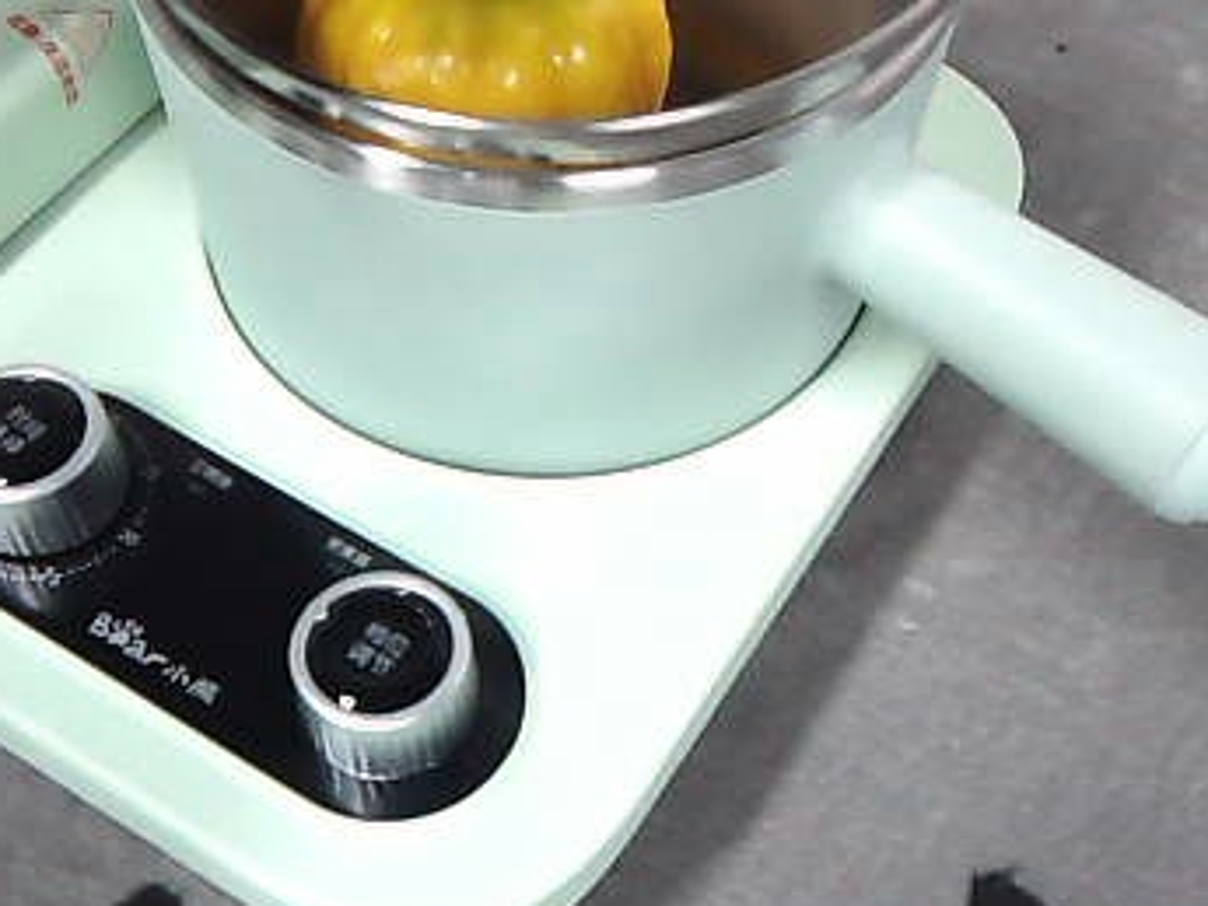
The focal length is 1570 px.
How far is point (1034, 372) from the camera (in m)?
0.269
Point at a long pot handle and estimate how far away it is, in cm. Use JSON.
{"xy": [1136, 383], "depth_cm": 25.9}
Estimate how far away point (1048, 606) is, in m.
0.375
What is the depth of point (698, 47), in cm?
35.6
